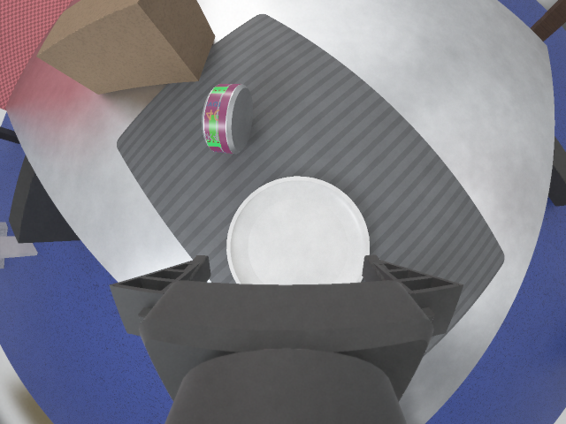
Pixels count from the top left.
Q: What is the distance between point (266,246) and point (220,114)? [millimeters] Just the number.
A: 165
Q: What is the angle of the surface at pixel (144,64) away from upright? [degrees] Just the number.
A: 0
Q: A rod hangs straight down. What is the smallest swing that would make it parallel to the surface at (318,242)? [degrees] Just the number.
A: 90
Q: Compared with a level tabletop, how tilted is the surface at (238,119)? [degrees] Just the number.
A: 90
